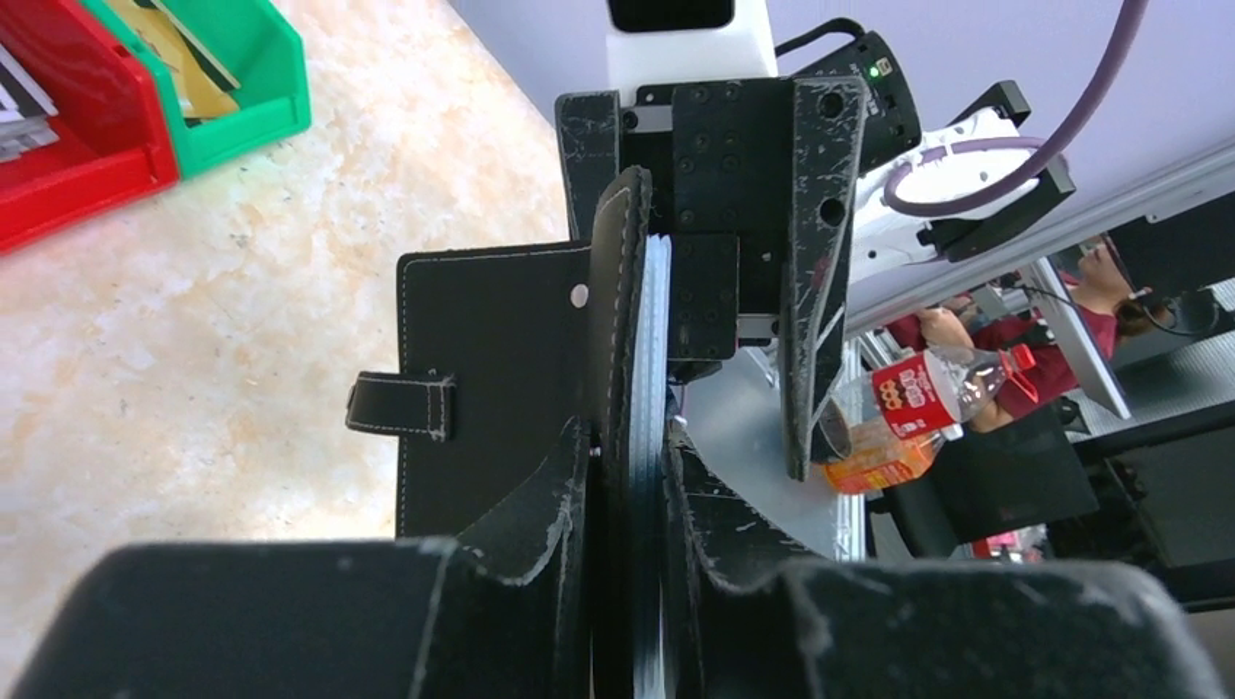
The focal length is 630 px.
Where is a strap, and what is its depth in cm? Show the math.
Position in the image: (401, 404)
Edges: (397, 434), (403, 374)
Apparent span = √((403 - 397)² + (434 - 374)²) = 60 px
True span ≈ 1.9 cm
Depth = focal length · true span / apparent span = 630 · 1.9 / 60 = 19.9 cm
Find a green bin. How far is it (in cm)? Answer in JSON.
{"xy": [238, 37], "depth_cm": 45.2}
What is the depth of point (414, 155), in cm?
60.1
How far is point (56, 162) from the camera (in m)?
0.366
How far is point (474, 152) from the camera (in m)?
0.669
